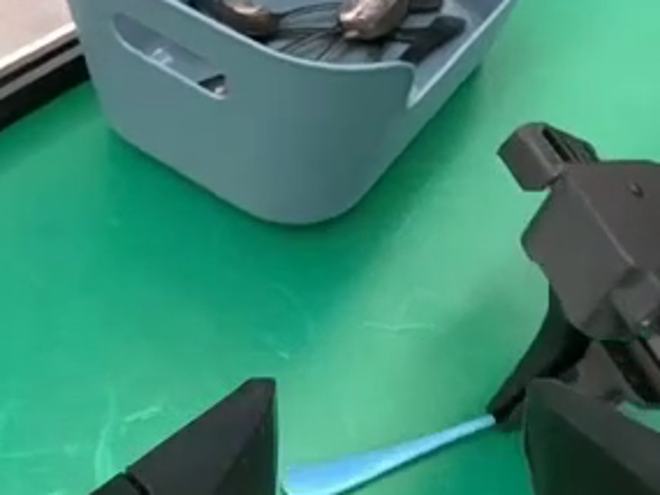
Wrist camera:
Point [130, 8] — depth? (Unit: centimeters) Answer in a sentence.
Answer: Looking through the camera, point [130, 8] is about 30.0 centimeters away.
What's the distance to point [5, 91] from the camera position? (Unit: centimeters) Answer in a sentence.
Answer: Looking through the camera, point [5, 91] is about 38.5 centimeters away.
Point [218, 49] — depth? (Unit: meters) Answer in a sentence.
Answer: Point [218, 49] lies at roughly 0.289 meters from the camera.
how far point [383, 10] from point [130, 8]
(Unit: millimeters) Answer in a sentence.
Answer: distance from point [383, 10] to point [130, 8] is roughly 198 millimeters
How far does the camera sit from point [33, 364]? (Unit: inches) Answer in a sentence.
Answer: The distance from the camera to point [33, 364] is 12.2 inches.
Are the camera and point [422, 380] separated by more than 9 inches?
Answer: yep
